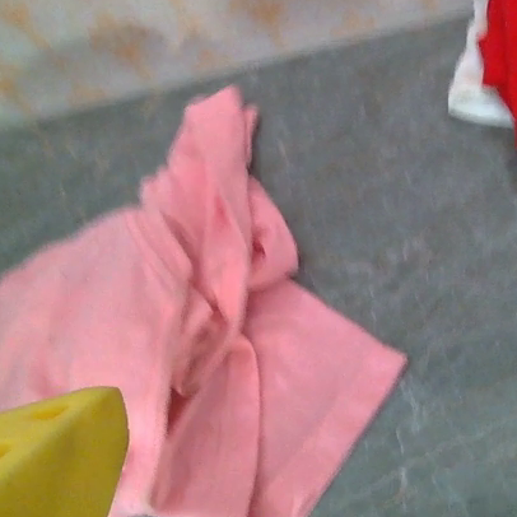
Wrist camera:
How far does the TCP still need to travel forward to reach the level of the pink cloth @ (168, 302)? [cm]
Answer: ~14 centimetres
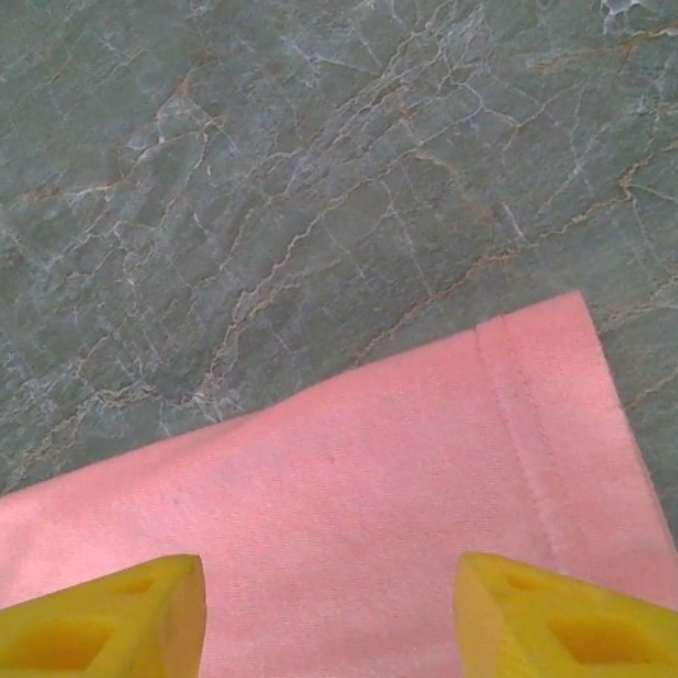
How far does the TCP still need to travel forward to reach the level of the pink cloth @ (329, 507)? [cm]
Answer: ~5 centimetres
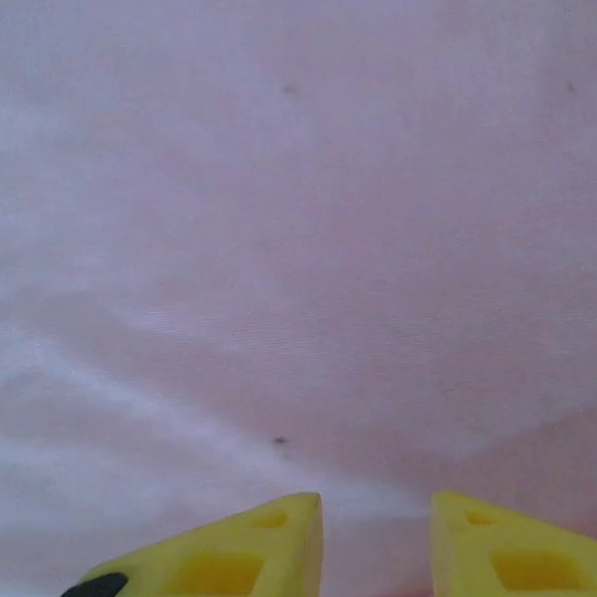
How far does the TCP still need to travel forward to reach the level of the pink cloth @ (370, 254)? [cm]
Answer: ~4 centimetres
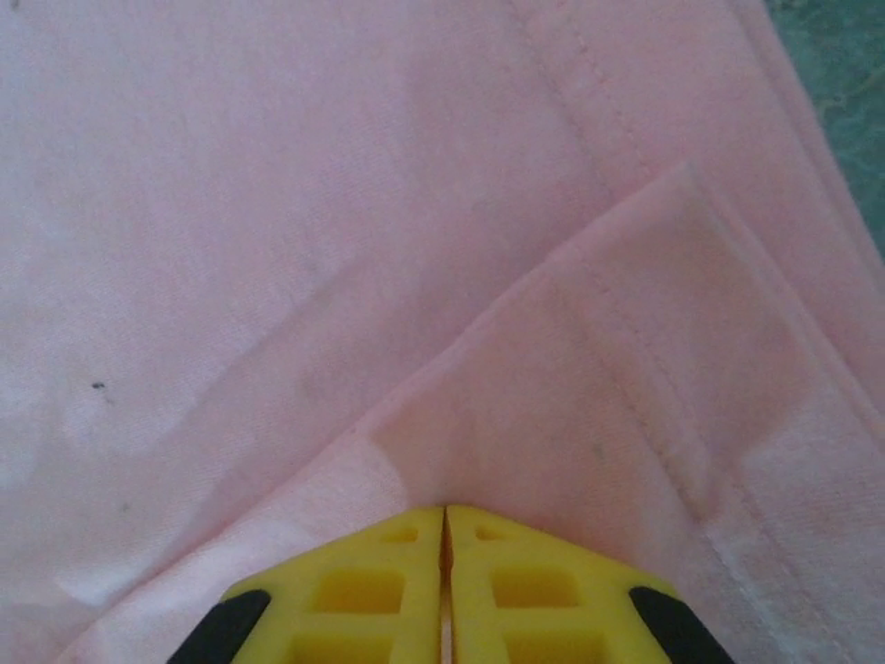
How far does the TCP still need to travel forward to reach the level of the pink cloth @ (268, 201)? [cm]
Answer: ~3 centimetres
